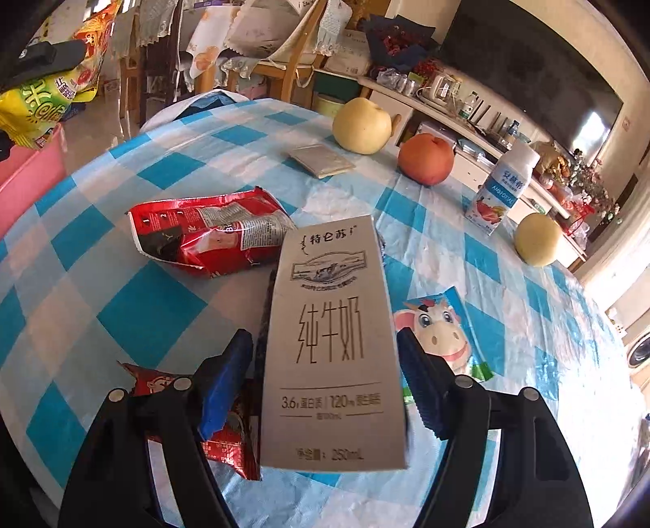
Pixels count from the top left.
Which is closer to the camera if you compare the point at [370, 188] and the point at [159, 291]? Reply in plain English. Answer: The point at [159, 291] is the nearer one.
Can you tell me whether the point at [391, 354] or the point at [248, 146] is closer to the camera? Reply in plain English. Answer: The point at [391, 354] is the nearer one.
i need the depth for the point at [378, 214]
Reply in plain English. Answer: The point at [378, 214] sits about 237 mm away.
Measured from the camera, is the point at [402, 86] farther than the point at [516, 406]? Return a boolean. Answer: true
